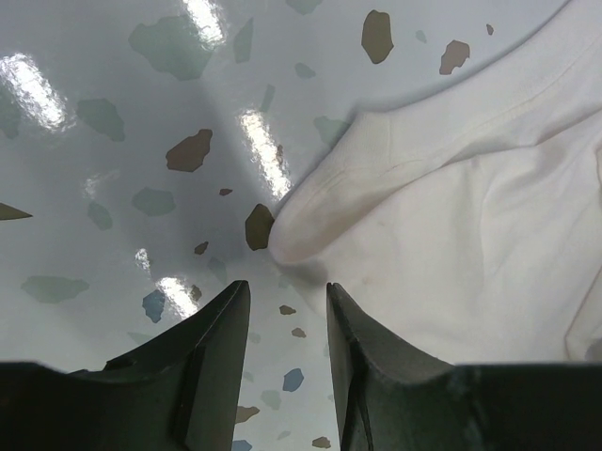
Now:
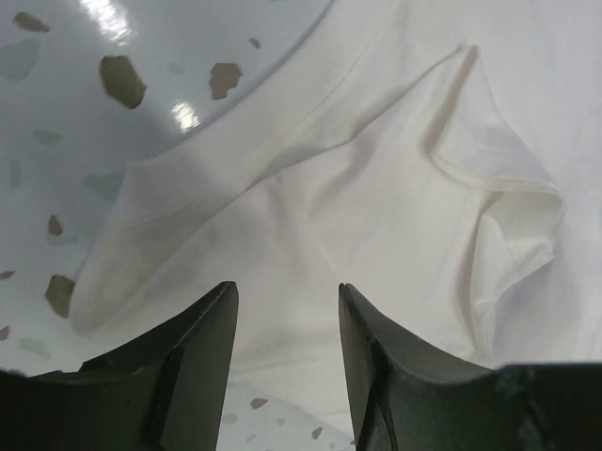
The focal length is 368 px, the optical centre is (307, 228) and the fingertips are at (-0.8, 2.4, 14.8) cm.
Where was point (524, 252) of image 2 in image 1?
out of view
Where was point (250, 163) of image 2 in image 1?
[454, 141]
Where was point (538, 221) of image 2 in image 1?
out of view
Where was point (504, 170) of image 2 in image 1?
out of view
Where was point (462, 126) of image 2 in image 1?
out of view
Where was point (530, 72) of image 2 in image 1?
out of view
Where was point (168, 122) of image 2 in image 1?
[399, 85]
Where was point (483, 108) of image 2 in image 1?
out of view
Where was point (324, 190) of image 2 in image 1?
[507, 186]
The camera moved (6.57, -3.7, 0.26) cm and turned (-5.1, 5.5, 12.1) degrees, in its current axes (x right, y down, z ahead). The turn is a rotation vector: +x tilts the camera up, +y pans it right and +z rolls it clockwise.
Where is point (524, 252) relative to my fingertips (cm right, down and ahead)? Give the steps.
In image 1: out of view, so can't triangulate
Estimated depth ≈ 28.4 cm
Right of the camera ≈ 17.0 cm
Down from the camera ≈ 1.9 cm
From the fingertips = (right, down, depth) - fingertips = (17.0, 1.9, 28.4) - (-0.8, 2.4, 14.8) = (17.8, -0.5, 13.6) cm
Between the fingers? no
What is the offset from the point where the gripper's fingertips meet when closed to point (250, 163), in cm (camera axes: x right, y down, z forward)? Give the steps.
In image 1: (454, 141)
Lens distortion: small
With the camera's turn undone = (454, 141) rotated by (5.1, -5.5, -12.1) degrees = (394, 84)
Disparity in x = 394 - 250 = 144 px
Pixels from centre = 394 - 307 = 87 px
Depth = (focal length · move right - pixels from centre · move ahead) / disparity = (368 · 6.57 - 87 · 0.26) / 144 = (2417.76 - 22.62) / 144 = 2395.14 / 144 = 16.6 cm
Right of the camera = (x - centre x) · depth / focal length = (250 - 307) · 16.6 / 368 = -2.6 cm
Down from the camera = (y - centre y) · depth / focal length = (163 - 228) · 16.6 / 368 = -2.9 cm
From the fingertips = (right, down, depth) - fingertips = (-2.6, -2.9, 16.6) - (-0.8, 2.4, 14.8) = (-1.8, -5.3, 1.8) cm
Between the fingers? no
